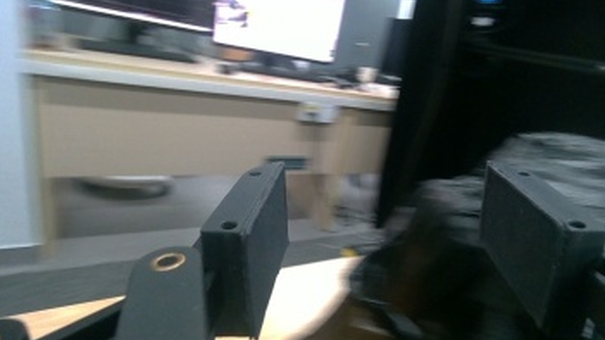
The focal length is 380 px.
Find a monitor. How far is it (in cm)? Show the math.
Position in the image: (276, 16)
Endpoints: (216, 3), (340, 27)
Apparent size = sqrt((340 - 216)^2 + (27 - 3)^2) = 126 px
Actual size: about 63.5 cm
Distance from the camera = focal length * actual size / apparent size = 380 * 63.5 / 126 = 191.5 cm
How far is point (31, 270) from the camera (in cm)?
129.7
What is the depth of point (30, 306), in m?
1.157
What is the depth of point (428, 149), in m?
1.677
